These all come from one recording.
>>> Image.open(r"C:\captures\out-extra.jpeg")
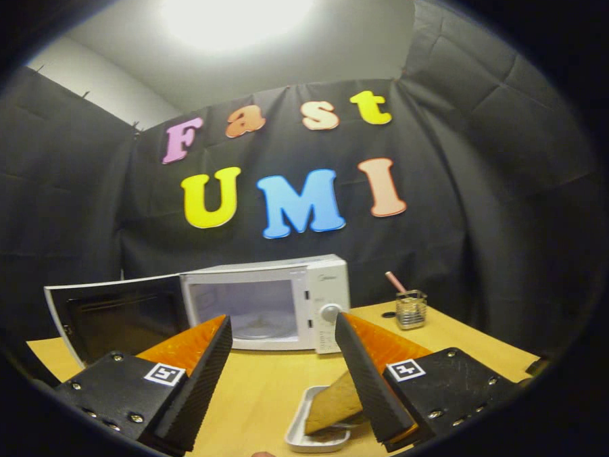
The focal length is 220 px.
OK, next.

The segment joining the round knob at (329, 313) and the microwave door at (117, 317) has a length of 41.6 cm.
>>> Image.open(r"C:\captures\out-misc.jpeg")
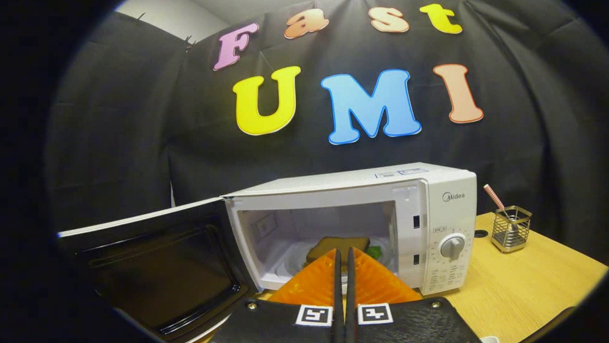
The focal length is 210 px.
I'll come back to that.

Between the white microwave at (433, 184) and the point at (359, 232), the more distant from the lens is the point at (359, 232).
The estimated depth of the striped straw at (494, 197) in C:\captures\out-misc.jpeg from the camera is 32.3 cm.
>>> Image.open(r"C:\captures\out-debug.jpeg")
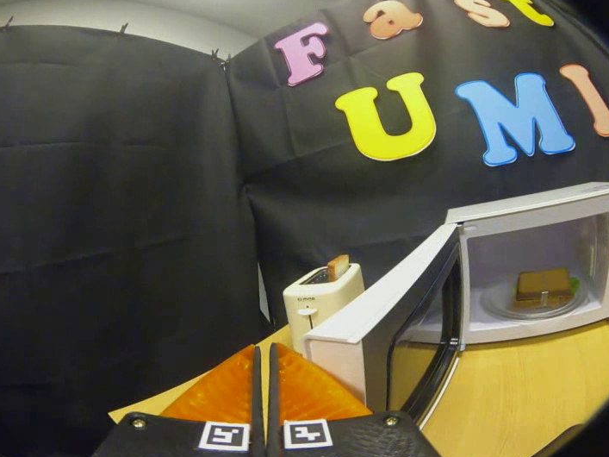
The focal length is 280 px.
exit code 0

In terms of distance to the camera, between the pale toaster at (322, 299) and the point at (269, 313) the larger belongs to the point at (269, 313).
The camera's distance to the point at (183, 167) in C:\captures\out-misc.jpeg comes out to 93.9 cm.
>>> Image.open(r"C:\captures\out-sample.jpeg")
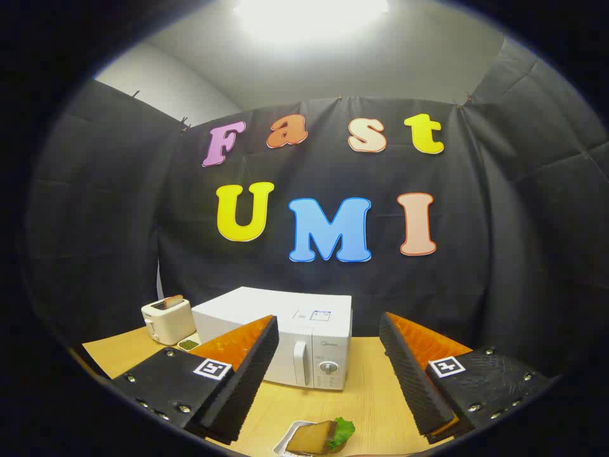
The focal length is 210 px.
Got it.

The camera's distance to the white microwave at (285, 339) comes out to 39.8 cm.
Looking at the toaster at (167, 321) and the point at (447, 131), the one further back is the point at (447, 131).
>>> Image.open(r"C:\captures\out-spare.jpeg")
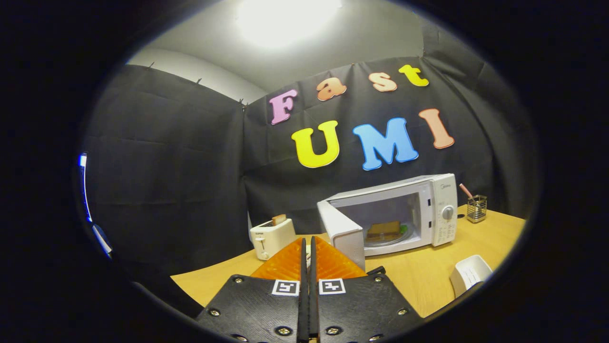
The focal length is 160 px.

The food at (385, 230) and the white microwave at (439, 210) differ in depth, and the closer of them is the white microwave.
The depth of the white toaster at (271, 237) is 54.6 cm.
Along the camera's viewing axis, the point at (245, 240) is 101.6 cm out.
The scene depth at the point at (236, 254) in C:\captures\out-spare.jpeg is 89.8 cm.
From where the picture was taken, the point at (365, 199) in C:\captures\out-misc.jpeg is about 27.4 cm away.
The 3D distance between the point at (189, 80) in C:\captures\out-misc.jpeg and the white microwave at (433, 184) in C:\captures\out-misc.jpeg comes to 126.9 cm.
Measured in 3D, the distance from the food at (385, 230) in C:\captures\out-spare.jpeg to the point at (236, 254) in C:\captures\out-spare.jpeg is 99.2 cm.
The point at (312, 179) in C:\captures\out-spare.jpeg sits 96.1 cm from the camera.
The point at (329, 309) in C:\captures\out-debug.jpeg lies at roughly 51.3 cm from the camera.
